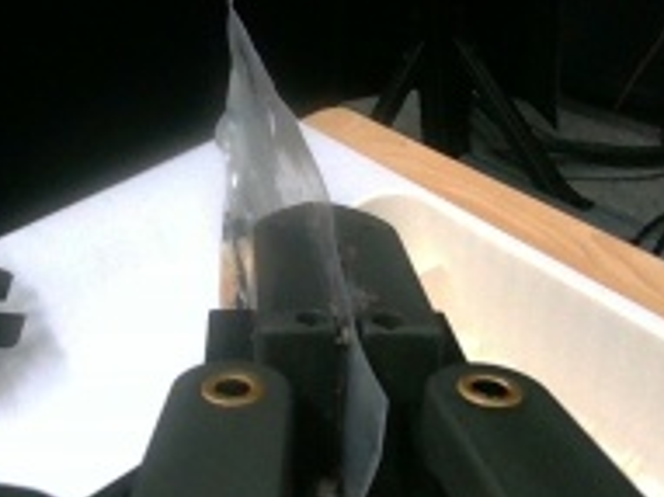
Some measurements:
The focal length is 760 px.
In this photo, of pixel (x=36, y=356) and pixel (x=422, y=119), the more distant one is pixel (x=422, y=119).
The actual distance between pixel (x=422, y=119) and pixel (x=213, y=432) is close to 1.729 m.
Between pixel (x=338, y=43) and pixel (x=248, y=481), the lens is nearest to pixel (x=248, y=481).
